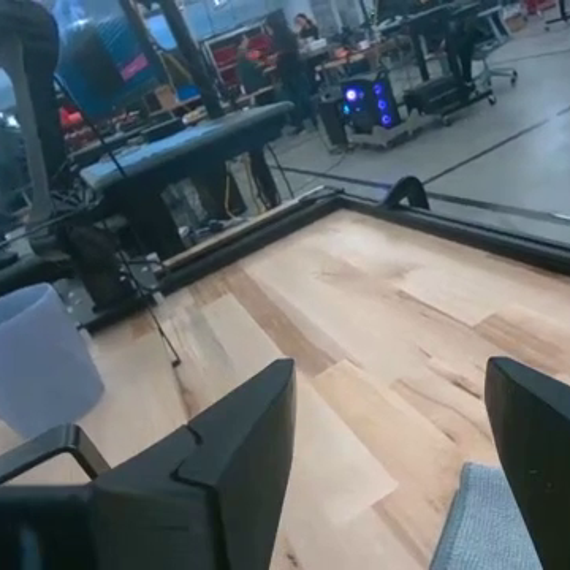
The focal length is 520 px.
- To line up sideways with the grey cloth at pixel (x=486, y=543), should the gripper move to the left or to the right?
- Right
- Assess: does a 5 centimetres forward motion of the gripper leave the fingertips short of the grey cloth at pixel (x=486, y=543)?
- Yes
